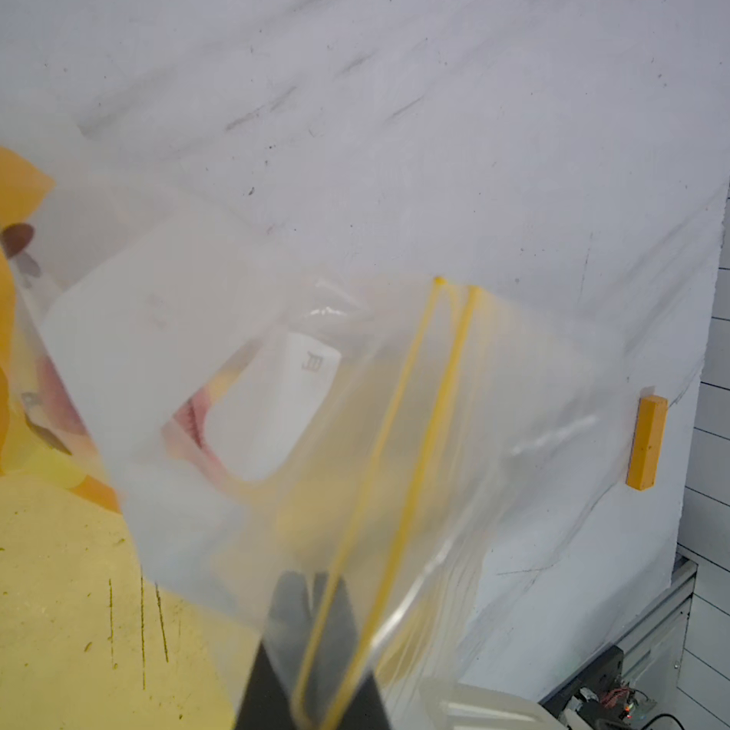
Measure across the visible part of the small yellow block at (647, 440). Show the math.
Actual span ~ 9.5 cm
Edges: (639, 489), (655, 395)
Span in the image = sqrt((655 - 639)**2 + (489 - 395)**2) = 95 px
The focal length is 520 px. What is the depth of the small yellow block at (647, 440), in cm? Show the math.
Distance = focal length * actual span / span in the image = 520 * 9.5 / 95 = 52.0 cm
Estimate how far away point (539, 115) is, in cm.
37.5
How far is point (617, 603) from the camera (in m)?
0.595
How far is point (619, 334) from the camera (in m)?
0.495
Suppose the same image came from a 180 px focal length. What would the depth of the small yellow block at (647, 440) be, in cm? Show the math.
Distance = focal length * actual span / span in the image = 180 * 9.5 / 95 = 18.0 cm
